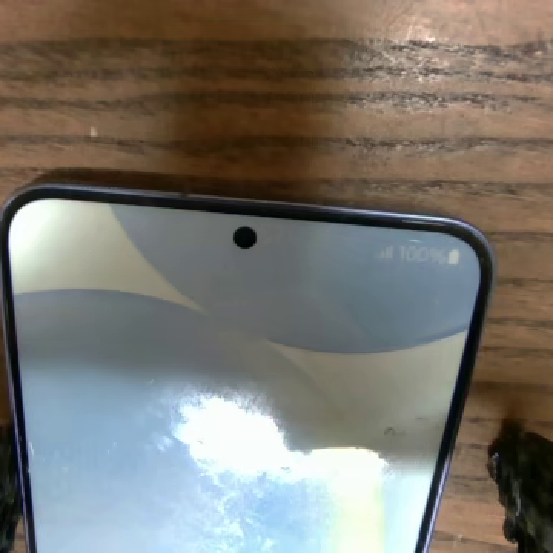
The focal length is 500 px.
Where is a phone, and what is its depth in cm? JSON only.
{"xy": [241, 332], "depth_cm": 8.4}
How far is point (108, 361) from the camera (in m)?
0.085
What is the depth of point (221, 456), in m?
0.091
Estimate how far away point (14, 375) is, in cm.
8.8
